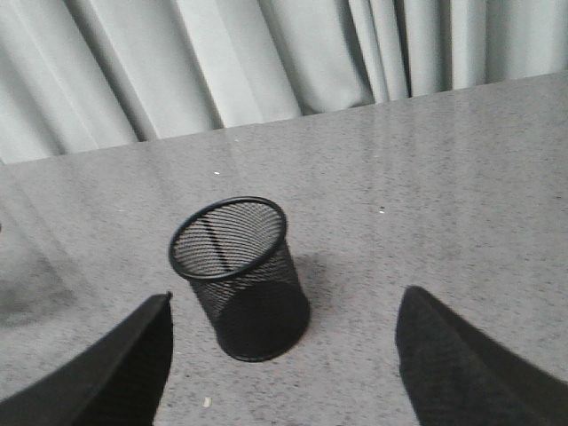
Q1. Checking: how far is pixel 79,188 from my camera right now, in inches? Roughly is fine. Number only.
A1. 26

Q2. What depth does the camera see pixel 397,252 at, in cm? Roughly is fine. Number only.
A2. 39

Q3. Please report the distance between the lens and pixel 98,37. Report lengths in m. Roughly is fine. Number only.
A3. 0.66

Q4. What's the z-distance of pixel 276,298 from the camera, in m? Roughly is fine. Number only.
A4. 0.31

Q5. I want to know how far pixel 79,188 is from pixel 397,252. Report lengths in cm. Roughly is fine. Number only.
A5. 49

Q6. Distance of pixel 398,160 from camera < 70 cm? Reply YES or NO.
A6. YES

